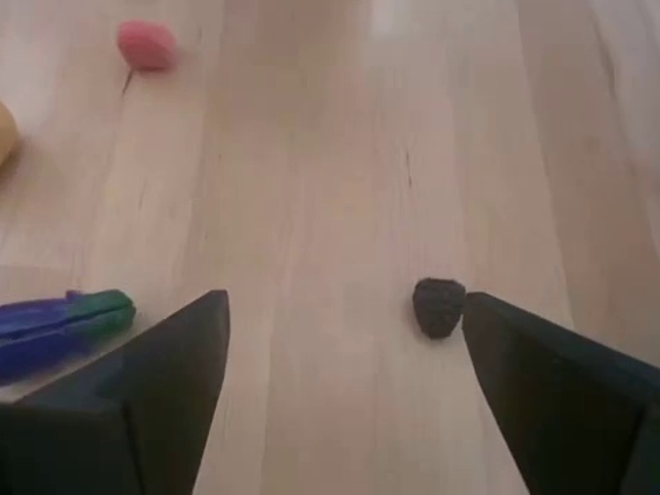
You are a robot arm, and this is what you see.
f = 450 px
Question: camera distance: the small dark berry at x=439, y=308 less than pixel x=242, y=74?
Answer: Yes.

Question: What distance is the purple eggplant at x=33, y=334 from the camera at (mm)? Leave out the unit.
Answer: 173

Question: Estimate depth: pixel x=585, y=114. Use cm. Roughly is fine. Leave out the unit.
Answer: 27

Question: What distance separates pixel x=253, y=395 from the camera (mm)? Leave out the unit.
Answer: 204

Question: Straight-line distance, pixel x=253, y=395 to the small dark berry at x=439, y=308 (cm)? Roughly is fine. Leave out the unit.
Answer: 9

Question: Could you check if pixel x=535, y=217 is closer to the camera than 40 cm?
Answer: Yes.

